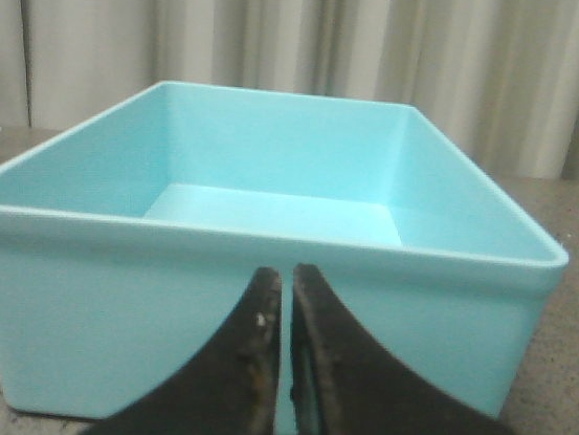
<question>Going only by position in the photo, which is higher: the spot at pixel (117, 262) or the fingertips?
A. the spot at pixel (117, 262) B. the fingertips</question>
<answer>A</answer>
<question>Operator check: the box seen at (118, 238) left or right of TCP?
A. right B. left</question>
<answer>B</answer>
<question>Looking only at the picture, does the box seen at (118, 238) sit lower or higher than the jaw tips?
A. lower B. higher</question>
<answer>B</answer>
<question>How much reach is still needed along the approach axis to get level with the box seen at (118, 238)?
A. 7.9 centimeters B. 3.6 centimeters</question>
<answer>A</answer>
